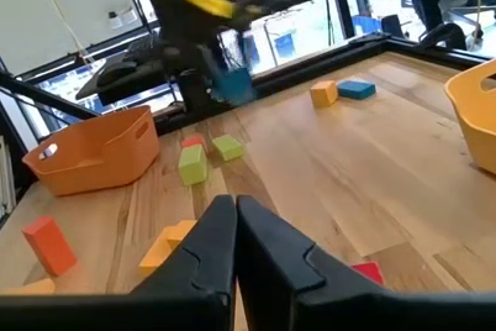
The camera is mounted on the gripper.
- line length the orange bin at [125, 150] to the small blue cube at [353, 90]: 35 centimeters
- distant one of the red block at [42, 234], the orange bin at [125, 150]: the orange bin
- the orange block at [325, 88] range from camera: 61 centimeters
